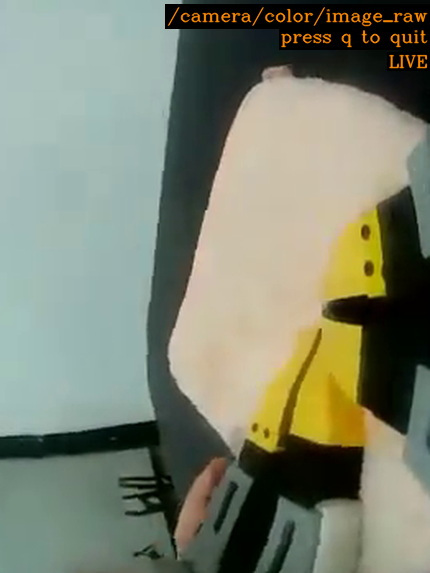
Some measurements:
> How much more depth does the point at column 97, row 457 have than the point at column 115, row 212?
Roughly 0.273 m.
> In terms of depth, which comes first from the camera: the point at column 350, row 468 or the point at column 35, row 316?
The point at column 350, row 468.
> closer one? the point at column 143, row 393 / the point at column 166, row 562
The point at column 166, row 562.
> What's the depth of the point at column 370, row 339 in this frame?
Roughly 0.086 m.
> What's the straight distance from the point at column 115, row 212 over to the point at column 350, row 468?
Roughly 0.426 m.
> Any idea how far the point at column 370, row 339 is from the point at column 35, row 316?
Roughly 0.528 m.
